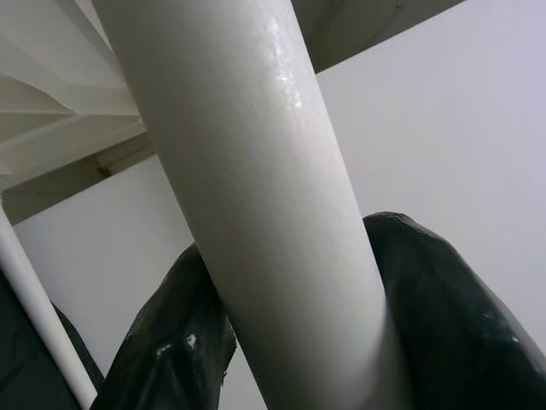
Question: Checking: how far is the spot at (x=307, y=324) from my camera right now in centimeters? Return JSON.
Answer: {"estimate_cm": 6.2}

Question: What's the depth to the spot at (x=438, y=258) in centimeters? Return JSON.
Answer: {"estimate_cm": 6.4}

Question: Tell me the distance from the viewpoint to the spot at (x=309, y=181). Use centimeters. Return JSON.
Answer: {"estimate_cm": 6.2}

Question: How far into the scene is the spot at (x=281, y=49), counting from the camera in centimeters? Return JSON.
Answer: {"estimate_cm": 6.1}

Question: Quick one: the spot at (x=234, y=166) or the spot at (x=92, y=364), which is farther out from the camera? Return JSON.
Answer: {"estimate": "spot at (x=92, y=364)"}

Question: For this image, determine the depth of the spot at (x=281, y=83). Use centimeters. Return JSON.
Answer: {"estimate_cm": 6.0}

